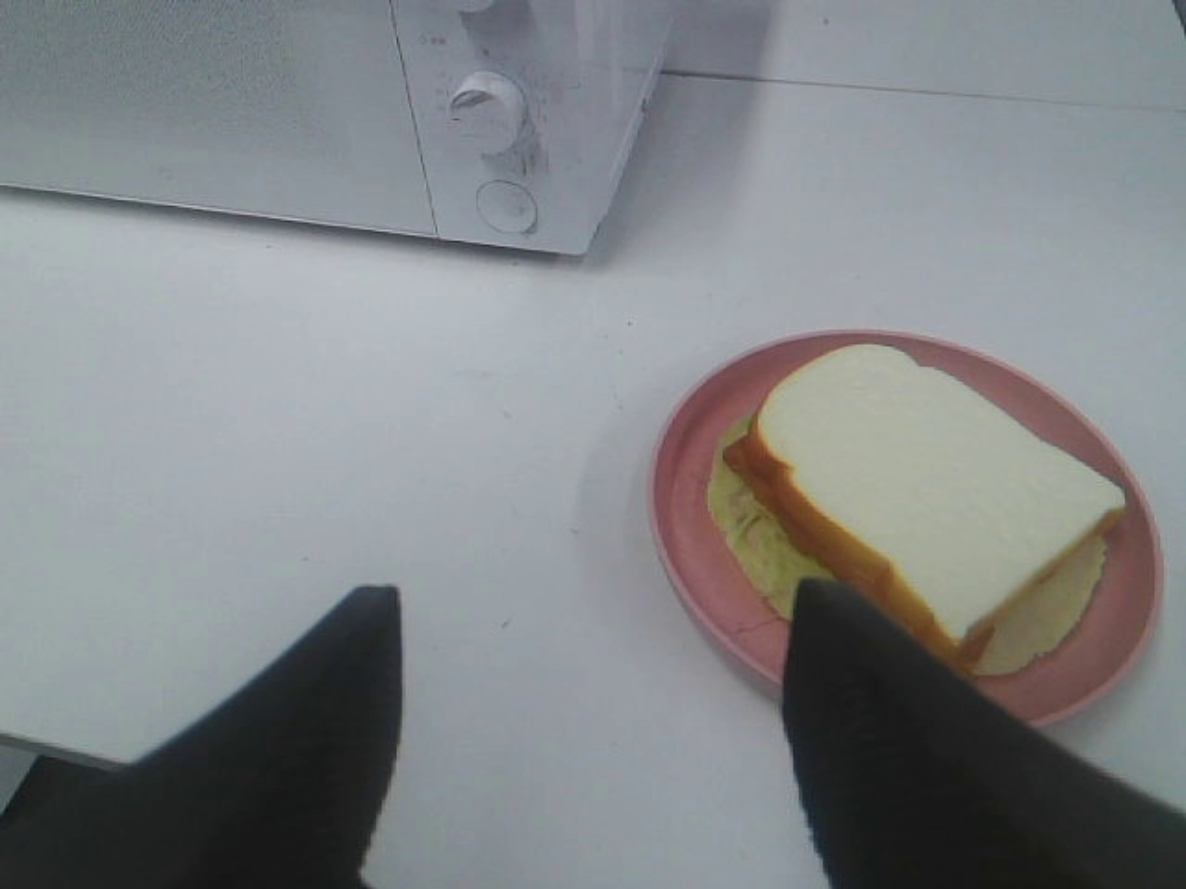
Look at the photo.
The round button near (508, 212) is roughly 35 mm across.
